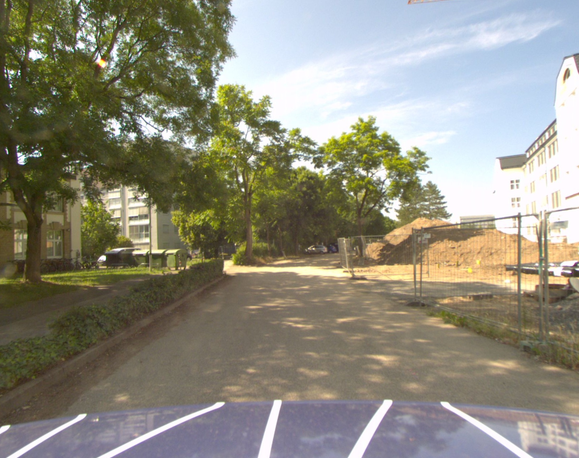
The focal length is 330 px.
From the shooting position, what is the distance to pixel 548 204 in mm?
57439

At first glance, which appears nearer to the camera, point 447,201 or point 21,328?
point 21,328

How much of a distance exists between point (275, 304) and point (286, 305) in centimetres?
37

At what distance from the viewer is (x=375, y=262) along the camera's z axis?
24.4 meters

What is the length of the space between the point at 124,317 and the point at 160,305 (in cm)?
176

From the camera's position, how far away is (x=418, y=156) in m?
25.5

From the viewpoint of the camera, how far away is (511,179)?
73.0 m

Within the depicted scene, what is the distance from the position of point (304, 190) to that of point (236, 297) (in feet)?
86.5

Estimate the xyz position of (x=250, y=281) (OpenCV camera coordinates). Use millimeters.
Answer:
(-1881, 2556, 15602)

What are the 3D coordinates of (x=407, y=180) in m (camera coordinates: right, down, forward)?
(8.34, -3.43, 23.61)

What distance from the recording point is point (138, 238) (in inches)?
2123

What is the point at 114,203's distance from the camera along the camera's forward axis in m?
55.9

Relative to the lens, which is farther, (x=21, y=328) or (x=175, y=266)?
(x=175, y=266)

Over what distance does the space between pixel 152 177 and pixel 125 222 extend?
52.7 metres

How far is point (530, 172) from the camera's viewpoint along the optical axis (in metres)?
67.5

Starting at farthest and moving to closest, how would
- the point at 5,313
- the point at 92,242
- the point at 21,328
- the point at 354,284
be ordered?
the point at 92,242, the point at 354,284, the point at 5,313, the point at 21,328

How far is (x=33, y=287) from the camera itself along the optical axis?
11.6 metres

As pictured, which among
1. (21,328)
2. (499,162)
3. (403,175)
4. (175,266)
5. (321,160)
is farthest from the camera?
(499,162)

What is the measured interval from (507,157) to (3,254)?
8736cm

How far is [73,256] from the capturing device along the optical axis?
25.5 meters

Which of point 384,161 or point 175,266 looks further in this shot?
point 384,161

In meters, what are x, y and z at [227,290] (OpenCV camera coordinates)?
(-2.45, 2.41, 12.55)

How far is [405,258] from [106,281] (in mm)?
18836
